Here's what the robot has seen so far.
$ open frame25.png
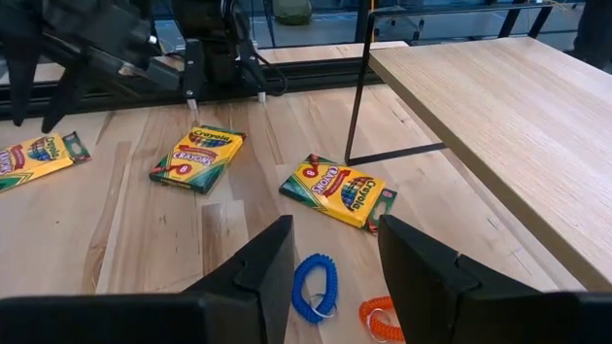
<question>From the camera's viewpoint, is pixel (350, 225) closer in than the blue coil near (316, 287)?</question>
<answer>No.</answer>
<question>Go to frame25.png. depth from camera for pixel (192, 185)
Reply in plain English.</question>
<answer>About 352mm.</answer>
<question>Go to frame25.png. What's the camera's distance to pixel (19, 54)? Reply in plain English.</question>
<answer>240mm or so.</answer>
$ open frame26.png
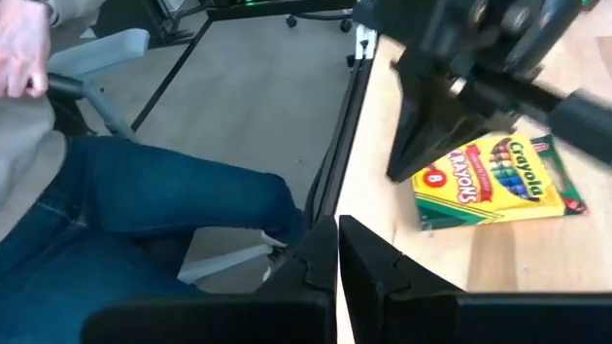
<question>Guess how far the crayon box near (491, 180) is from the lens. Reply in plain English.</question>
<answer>236mm from the camera.</answer>
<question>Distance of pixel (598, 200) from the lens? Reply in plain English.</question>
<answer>The camera is 219mm from pixel (598, 200).</answer>
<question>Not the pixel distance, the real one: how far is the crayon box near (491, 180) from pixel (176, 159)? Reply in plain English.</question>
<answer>That's roughly 602mm.</answer>
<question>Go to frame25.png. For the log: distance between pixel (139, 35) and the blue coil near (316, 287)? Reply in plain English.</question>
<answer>I'd say 253mm.</answer>
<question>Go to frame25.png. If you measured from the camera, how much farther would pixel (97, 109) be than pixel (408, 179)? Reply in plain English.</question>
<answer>About 93mm.</answer>
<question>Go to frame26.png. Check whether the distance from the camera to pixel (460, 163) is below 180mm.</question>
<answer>No.</answer>
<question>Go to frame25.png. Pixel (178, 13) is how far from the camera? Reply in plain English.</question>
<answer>It's roughly 420mm from the lens.</answer>
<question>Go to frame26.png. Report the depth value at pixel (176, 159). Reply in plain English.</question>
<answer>About 671mm from the camera.</answer>
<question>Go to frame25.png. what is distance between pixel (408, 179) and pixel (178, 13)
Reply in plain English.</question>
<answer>~370mm</answer>
